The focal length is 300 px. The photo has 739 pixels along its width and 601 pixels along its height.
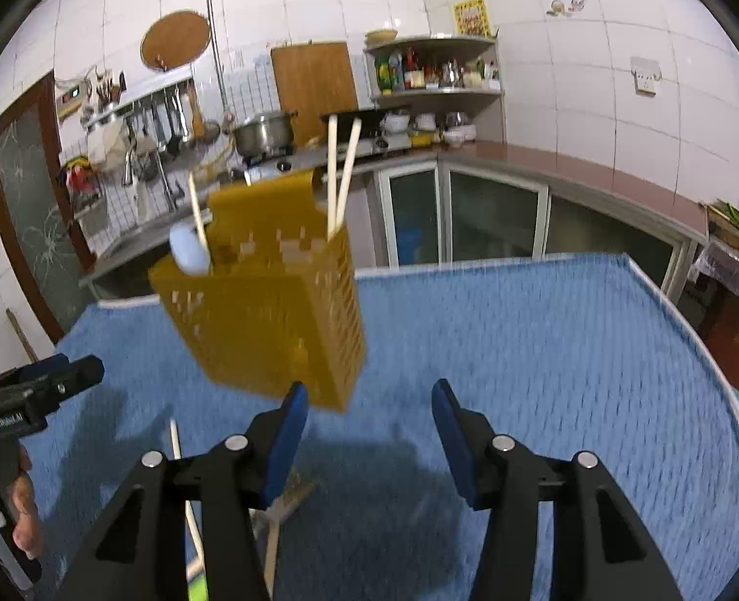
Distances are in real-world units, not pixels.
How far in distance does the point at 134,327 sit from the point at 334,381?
0.387 metres

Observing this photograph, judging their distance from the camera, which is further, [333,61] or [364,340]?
[333,61]

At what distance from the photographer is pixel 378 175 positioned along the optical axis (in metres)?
1.101

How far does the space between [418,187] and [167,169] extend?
1.183m

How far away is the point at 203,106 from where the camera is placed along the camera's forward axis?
3.445ft

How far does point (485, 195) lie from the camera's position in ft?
3.534

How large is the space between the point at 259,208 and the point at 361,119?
3.815ft

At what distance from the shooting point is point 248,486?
0.201ft

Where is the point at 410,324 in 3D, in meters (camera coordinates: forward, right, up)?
(0.301, 0.041, -0.024)

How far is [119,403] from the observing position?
24.1 centimetres

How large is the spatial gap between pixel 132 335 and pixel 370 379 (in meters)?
0.376

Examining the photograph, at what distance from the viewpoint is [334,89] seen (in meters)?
1.314

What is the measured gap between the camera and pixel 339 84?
1.312 metres

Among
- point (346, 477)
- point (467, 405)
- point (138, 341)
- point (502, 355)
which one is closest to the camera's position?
point (346, 477)

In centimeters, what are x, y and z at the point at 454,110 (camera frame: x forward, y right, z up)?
(155.4, 53.0, 119.4)

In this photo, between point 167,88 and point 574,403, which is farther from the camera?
point 167,88

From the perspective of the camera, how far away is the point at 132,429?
213mm

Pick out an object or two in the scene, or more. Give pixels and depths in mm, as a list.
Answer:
- blurred brownish utensil (292, 496): 164 mm
- pale blue spoon (189, 251): 225 mm
- yellow perforated utensil holder (270, 319): 181 mm
- blue towel mat (538, 328): 267 mm
- single chopstick (196, 207): 242 mm
